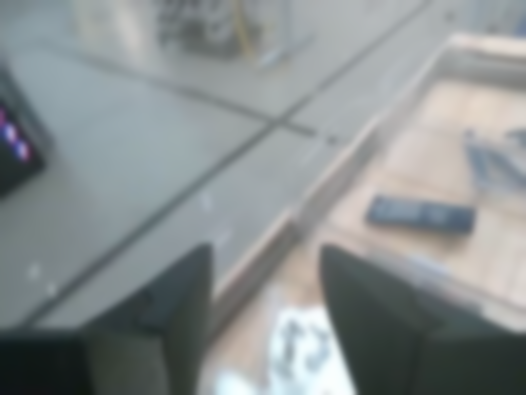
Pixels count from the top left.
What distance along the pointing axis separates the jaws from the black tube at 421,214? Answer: 9 in
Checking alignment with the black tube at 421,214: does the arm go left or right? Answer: Right
